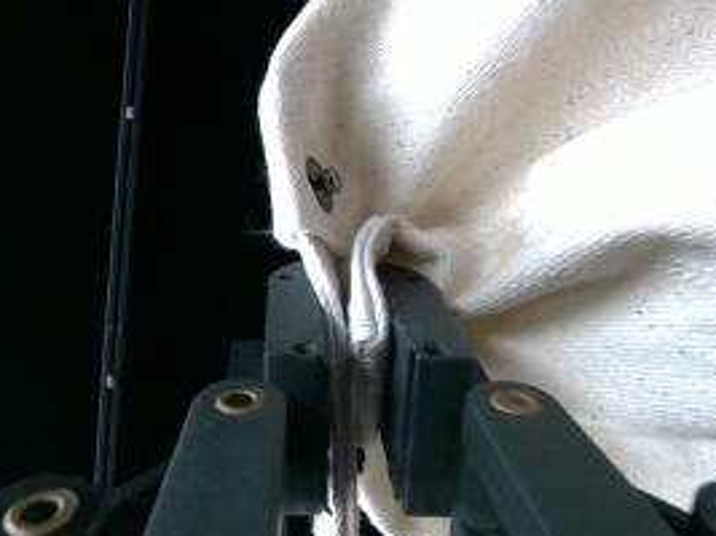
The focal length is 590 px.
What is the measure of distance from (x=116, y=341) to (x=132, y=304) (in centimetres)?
8.8

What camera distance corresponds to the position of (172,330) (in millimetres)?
1266

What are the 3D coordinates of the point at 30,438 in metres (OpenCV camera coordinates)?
(-0.696, 0.363, 1.165)

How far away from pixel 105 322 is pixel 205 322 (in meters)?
0.215

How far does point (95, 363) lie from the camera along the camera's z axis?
1.208 metres

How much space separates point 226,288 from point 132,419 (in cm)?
35.6

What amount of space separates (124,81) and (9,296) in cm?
51.1

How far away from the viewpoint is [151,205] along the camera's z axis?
4.043ft

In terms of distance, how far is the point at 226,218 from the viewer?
1.302 m

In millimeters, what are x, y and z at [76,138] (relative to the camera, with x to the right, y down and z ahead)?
(-588, -272, 1161)

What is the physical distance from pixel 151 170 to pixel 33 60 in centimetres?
31.6

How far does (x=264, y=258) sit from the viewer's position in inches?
52.93

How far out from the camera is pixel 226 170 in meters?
1.293

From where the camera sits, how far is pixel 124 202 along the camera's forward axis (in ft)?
3.952

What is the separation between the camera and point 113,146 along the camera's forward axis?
3.907 feet

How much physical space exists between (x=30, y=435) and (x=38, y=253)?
0.390 m

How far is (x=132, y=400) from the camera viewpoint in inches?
48.56

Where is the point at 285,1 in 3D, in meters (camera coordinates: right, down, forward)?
(-0.169, -0.615, 1.334)
